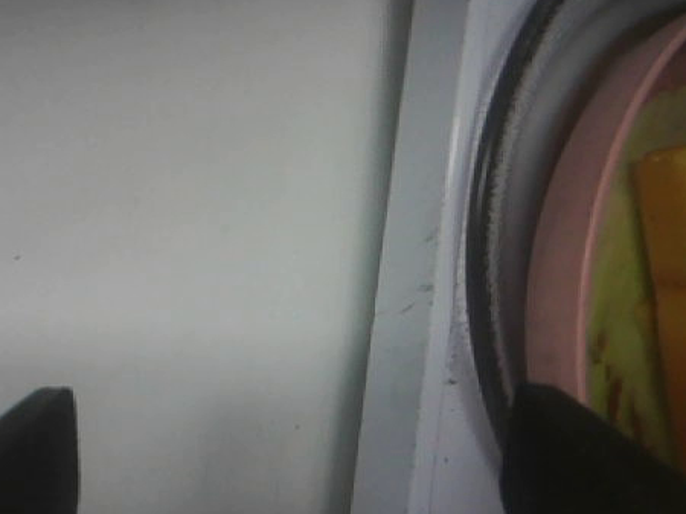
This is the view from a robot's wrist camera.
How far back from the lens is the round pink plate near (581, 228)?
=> About 21.2 centimetres.
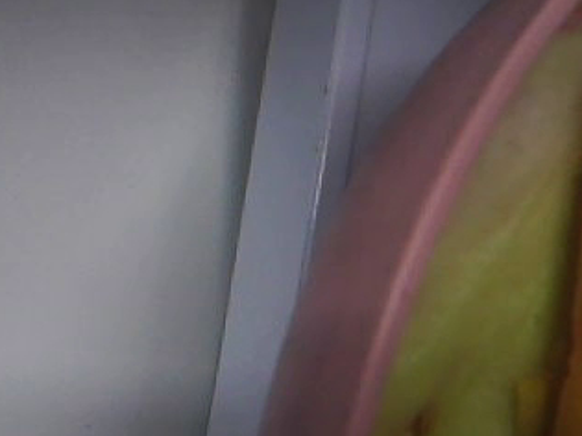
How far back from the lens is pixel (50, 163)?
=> About 21.8 centimetres.
